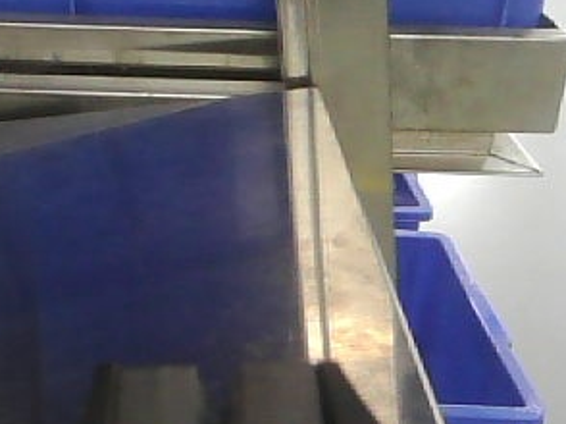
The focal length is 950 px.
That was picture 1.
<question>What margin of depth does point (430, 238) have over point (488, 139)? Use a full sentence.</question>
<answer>The additional distance from the camera to point (430, 238), beyond point (488, 139), is 52.4 centimetres.</answer>
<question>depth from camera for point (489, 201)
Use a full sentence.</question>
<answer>From where the picture was taken, point (489, 201) is about 190.8 centimetres away.</answer>
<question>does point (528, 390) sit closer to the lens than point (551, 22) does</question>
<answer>No.</answer>
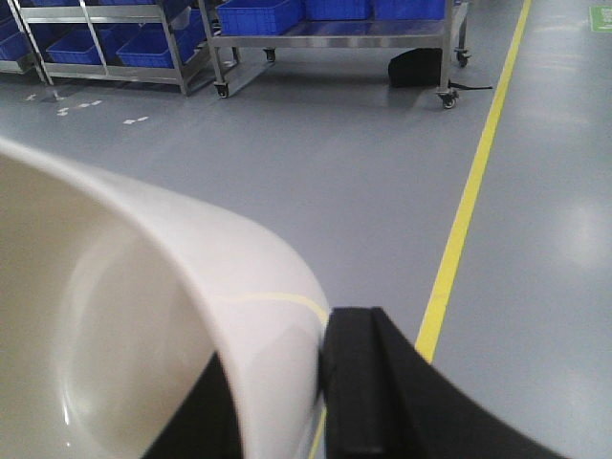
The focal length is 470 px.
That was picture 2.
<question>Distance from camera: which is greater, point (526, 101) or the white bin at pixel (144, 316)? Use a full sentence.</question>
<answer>Comparing the white bin at pixel (144, 316) and point (526, 101), the more distant object is point (526, 101).</answer>
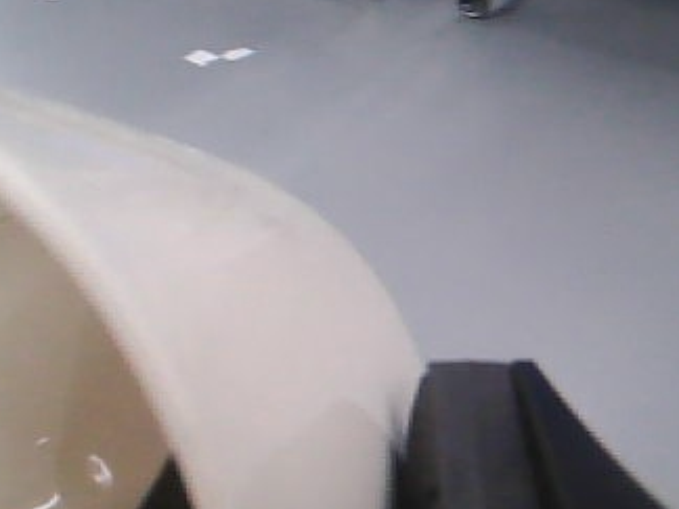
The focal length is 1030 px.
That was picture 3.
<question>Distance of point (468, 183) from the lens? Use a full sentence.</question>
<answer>Point (468, 183) is at a depth of 176.4 centimetres.</answer>
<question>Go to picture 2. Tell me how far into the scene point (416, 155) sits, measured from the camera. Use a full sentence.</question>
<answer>From the lens, point (416, 155) is about 219.9 centimetres away.</answer>
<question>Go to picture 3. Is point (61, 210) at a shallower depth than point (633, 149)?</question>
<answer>Yes.</answer>
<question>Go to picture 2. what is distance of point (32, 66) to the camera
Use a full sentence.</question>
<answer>The camera sees point (32, 66) at a depth of 356.3 centimetres.</answer>
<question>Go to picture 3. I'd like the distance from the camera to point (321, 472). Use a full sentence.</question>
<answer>The photo places point (321, 472) at a depth of 10.1 centimetres.</answer>
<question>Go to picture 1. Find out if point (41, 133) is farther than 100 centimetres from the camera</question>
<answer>No.</answer>
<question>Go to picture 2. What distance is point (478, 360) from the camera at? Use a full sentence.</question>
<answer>The distance between the lens and point (478, 360) is 128.1 centimetres.</answer>
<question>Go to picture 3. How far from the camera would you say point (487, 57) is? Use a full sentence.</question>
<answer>Looking through the camera, point (487, 57) is about 206.6 centimetres away.</answer>
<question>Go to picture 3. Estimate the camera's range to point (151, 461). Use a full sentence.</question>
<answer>The camera sees point (151, 461) at a depth of 17.9 centimetres.</answer>
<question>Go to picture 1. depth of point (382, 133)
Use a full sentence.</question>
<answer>Relative to the camera, point (382, 133) sits at a depth of 58.4 centimetres.</answer>
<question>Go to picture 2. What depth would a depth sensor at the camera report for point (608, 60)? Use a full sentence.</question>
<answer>The camera sees point (608, 60) at a depth of 284.4 centimetres.</answer>
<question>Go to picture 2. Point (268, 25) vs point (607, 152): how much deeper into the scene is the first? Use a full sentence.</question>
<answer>Taking point (607, 152) as the reference, point (268, 25) is farther away by 69.7 centimetres.</answer>
